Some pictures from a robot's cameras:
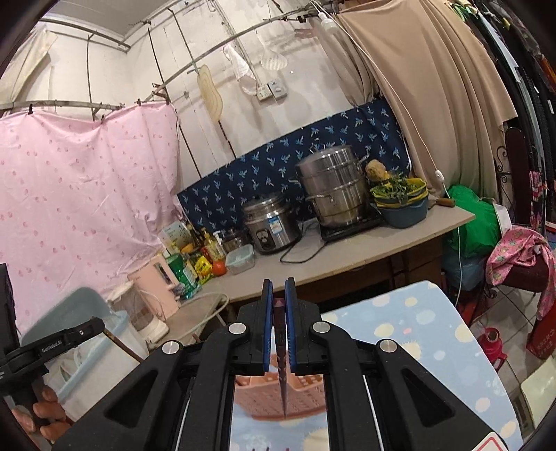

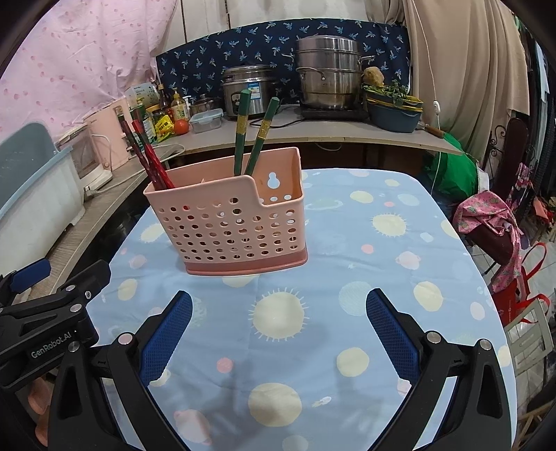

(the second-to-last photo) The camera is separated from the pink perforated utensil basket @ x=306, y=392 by 0.272 meters.
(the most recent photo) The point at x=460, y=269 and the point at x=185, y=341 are 0.410 meters apart.
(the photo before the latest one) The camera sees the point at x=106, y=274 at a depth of 0.684 meters.
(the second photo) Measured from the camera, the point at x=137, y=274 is 0.313 meters away.
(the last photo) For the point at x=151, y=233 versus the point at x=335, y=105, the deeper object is the point at x=335, y=105.
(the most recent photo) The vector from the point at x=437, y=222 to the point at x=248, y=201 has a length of 0.349 meters.
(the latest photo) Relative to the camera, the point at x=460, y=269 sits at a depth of 0.247 meters.
